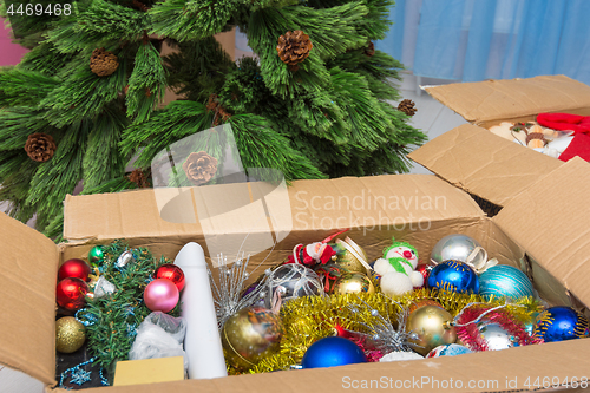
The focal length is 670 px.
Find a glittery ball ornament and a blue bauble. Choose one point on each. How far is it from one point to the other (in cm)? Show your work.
Glittery ball ornament: pixel (250, 336), depth ≈ 82.9 cm
Blue bauble: pixel (333, 353), depth ≈ 78.3 cm
Gap in the image plane ≈ 10.1 cm
Depth gap = 82.9 - 78.3 = 4.6 cm
Total distance = √(gap in the image plane² + depth gap²) = √(10.1² + 4.6²) = 11.1 cm
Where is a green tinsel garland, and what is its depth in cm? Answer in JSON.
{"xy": [119, 305], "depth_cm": 81.9}
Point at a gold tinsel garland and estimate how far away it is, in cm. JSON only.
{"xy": [336, 313], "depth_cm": 87.2}
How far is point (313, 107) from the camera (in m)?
1.02
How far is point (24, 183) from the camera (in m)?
1.10
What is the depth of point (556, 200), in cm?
92.3
